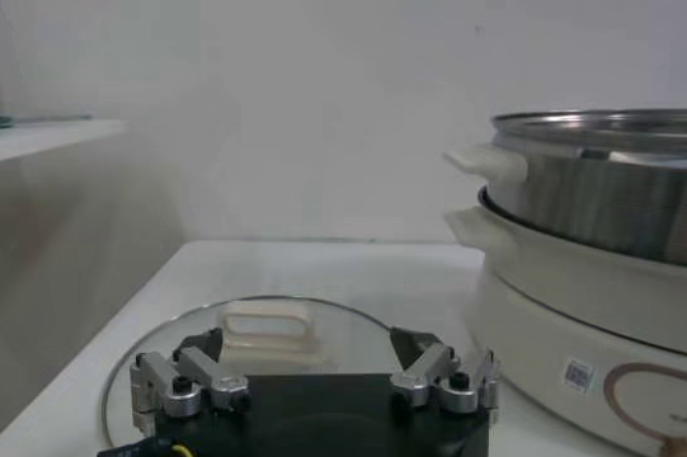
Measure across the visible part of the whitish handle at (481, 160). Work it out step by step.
True size ≈ 6.4 cm
Edges: (452, 150), (526, 175)
Apparent size = √((526 - 452)² + (175 - 150)²) = 78 px
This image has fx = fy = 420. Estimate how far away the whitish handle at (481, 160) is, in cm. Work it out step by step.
Distance = focal length · true size / apparent size = 420 · 6.4 / 78 = 34.5 cm
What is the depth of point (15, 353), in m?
0.866
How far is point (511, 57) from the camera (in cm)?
59.7
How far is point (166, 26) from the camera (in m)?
0.634
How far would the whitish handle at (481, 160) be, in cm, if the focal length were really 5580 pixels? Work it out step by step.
Distance = focal length · true size / apparent size = 5580 · 6.4 / 78 = 457.8 cm
